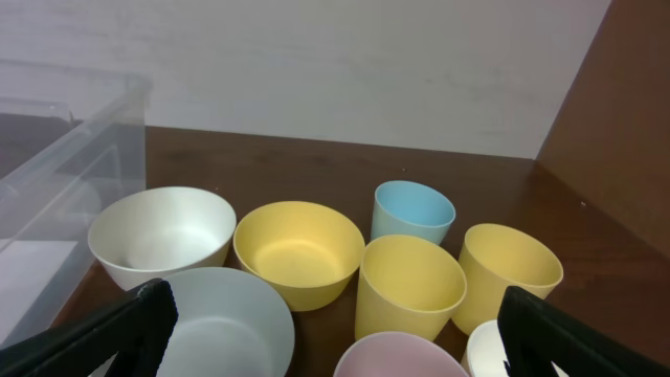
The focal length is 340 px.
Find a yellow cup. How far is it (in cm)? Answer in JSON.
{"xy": [412, 284], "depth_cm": 28.2}
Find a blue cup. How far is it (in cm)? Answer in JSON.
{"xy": [415, 211], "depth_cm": 35.4}
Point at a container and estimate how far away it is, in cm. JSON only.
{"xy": [70, 109], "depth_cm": 35.5}
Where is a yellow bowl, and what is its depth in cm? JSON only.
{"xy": [298, 242], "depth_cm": 36.7}
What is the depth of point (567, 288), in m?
0.369
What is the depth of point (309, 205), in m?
0.354
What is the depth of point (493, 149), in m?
0.657
